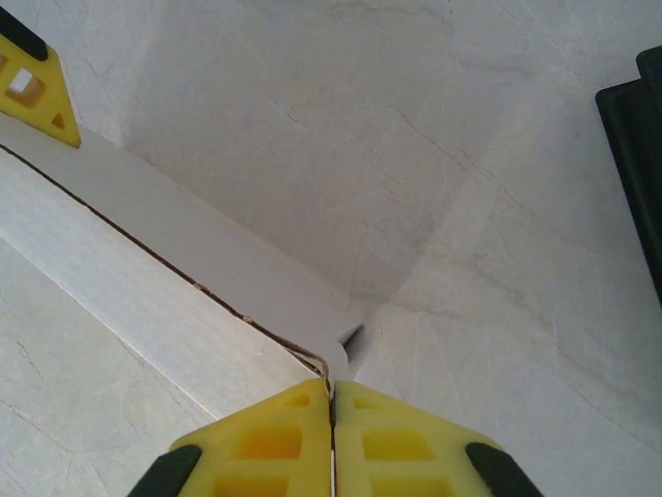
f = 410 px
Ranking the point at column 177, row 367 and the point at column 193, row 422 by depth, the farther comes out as the point at column 193, row 422.
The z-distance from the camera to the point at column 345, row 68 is 242 mm.
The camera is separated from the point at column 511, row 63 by 225 mm.
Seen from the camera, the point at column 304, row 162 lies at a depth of 243 mm.
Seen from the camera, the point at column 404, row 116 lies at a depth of 234 mm.
